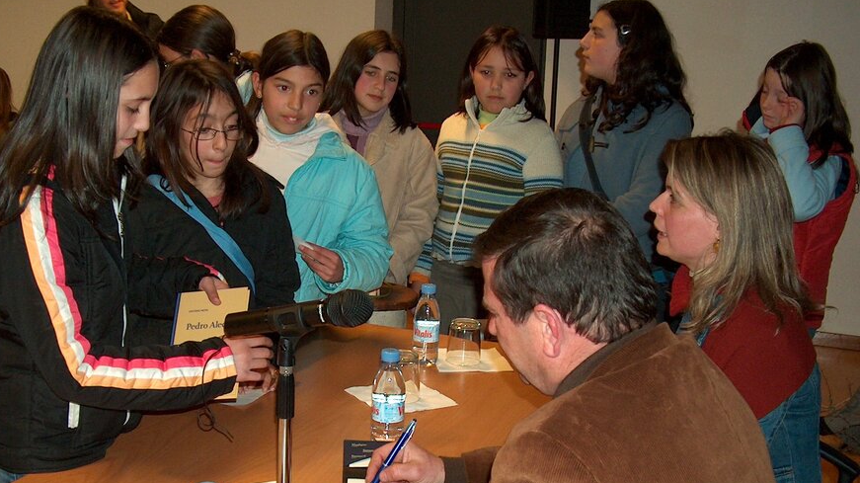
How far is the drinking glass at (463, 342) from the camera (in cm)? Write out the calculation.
Edge pixels: (463, 317), (463, 367)
Real span parallel to the image plane ≈ 15.4 cm
Apparent span = 367 - 317 = 50 px
Focal length ≈ 950 px
Depth = focal length · real span / apparent span = 950 · 15.4 / 50 = 292.6 cm
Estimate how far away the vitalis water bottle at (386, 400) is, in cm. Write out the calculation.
Edge pixels: (392, 347), (385, 442)
Real span parallel to the image plane ≈ 22.0 cm
Apparent span = √((392 - 385)² + (442 - 347)²) = 95 px
Depth = focal length · real span / apparent span = 950 · 22.0 / 95 = 220.0 cm
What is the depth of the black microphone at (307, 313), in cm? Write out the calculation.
Edge pixels: (224, 334), (373, 303)
Real span parallel to the image plane ≈ 25.1 cm
Apparent span = √((373 - 224)² + (334 - 303)²) = 152 px
Depth = focal length · real span / apparent span = 950 · 25.1 / 152 = 156.9 cm
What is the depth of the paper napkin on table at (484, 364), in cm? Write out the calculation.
Edge pixels: (436, 365), (510, 365)
Real span parallel to the image plane ≈ 21.8 cm
Apparent span = 510 - 436 = 74 px
Depth = focal length · real span / apparent span = 950 · 21.8 / 74 = 279.9 cm
